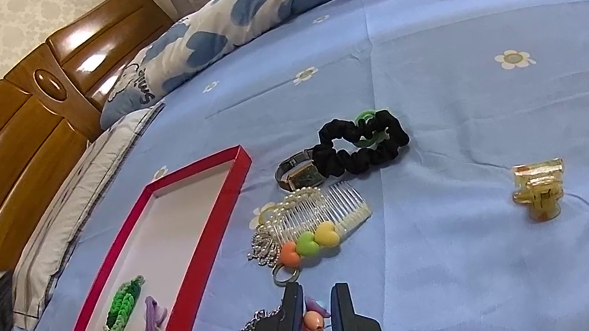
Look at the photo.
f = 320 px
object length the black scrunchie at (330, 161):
9.0 cm
